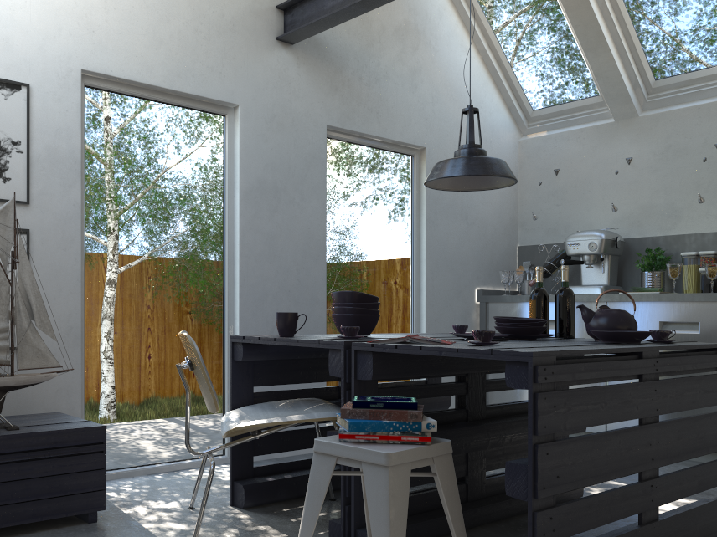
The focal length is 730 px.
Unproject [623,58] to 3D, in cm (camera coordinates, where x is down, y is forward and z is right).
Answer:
(-147, 547, 186)

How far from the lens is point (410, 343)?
2.77 meters

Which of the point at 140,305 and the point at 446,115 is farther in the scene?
the point at 446,115

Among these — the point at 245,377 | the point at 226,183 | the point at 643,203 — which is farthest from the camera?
the point at 643,203

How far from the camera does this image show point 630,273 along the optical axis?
221 inches

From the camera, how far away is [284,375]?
140 inches

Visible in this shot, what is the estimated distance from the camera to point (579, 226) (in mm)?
5932

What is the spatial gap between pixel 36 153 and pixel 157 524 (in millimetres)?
1861

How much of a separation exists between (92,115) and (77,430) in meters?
1.74

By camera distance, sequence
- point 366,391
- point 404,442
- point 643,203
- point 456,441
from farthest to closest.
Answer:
point 643,203
point 456,441
point 366,391
point 404,442

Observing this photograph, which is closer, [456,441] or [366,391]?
[366,391]

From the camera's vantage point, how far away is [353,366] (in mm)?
2748

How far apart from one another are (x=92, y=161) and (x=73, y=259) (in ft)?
1.83

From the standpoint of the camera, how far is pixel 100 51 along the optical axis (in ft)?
12.3

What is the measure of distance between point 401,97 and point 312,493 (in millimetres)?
3661

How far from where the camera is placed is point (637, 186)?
5629mm

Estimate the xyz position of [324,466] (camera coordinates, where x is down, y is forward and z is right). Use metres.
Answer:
(0.62, 2.27, -0.11)

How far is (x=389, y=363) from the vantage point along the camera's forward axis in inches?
108

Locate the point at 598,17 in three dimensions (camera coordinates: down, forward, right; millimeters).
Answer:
(-1689, 5280, 1625)

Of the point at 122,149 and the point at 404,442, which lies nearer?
the point at 404,442

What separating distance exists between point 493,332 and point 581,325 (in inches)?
112

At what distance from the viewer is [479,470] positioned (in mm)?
3257

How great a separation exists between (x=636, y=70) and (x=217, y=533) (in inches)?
174
